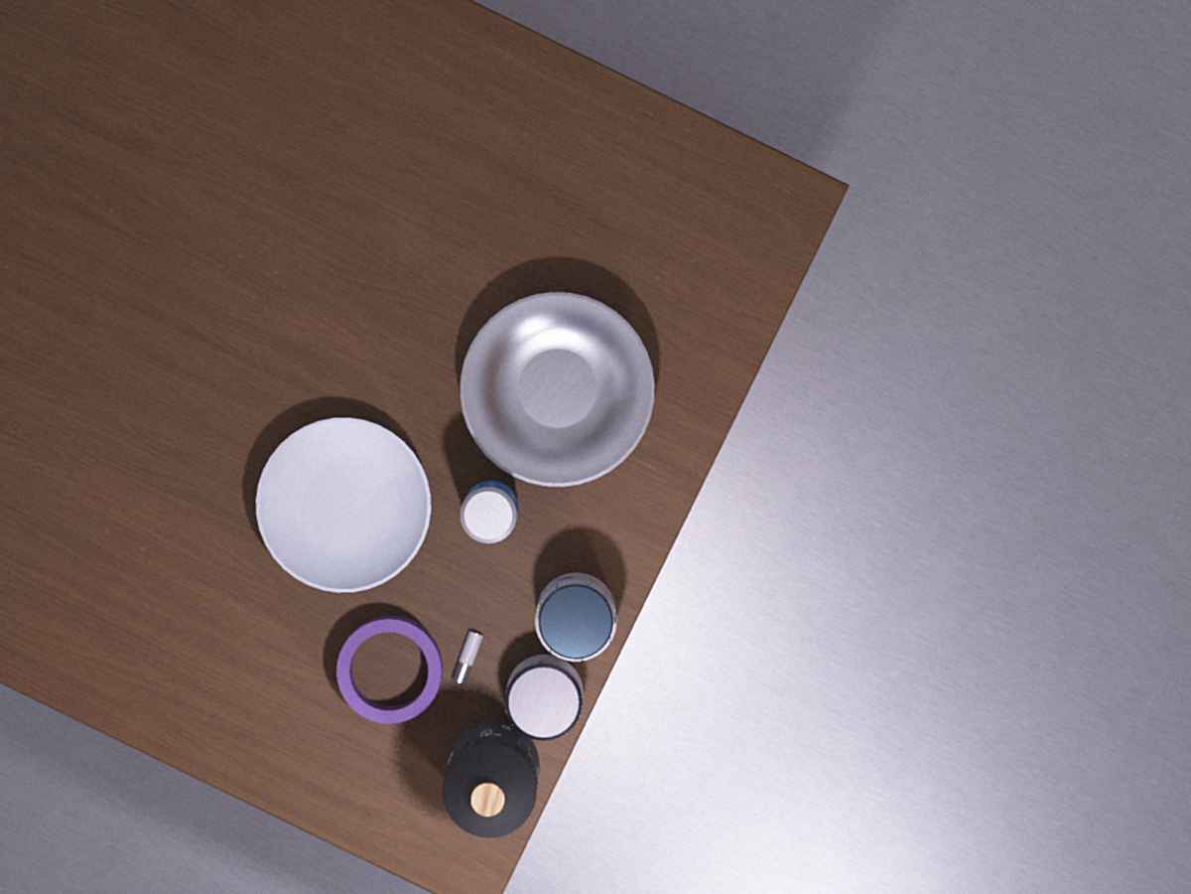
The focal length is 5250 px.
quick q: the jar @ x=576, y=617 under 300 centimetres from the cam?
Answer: no
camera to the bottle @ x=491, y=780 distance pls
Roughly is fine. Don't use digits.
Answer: four hundred eighty centimetres
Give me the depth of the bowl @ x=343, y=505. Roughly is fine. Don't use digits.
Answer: five hundred eight centimetres
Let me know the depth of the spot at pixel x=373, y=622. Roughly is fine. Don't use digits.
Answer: five hundred four centimetres
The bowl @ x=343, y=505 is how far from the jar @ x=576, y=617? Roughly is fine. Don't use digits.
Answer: twenty-eight centimetres
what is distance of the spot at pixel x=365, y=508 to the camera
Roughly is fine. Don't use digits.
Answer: five hundred eight centimetres
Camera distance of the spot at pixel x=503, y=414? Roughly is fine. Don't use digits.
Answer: five hundred seven centimetres
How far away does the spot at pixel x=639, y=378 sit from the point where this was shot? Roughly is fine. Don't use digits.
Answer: five hundred five centimetres
